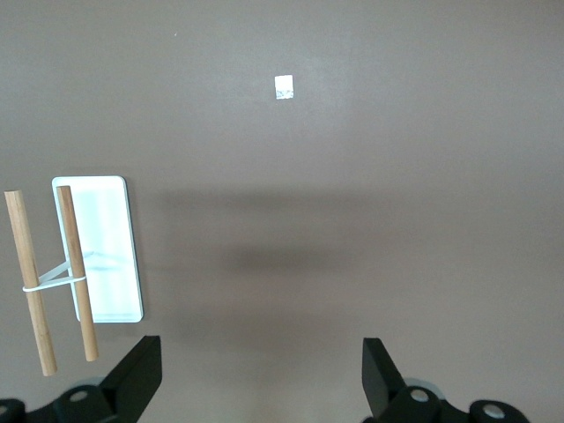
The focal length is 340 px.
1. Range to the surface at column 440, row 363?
58.0 centimeters or so.
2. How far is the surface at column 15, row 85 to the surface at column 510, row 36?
Estimated: 68.5 centimeters.
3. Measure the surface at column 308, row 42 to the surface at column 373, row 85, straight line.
About 10.5 centimeters.
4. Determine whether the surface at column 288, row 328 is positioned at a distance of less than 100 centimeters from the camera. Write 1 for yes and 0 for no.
1
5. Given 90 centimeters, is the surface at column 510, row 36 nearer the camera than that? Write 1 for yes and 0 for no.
1
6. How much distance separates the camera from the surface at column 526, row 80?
The camera is 47.1 centimeters from the surface at column 526, row 80.
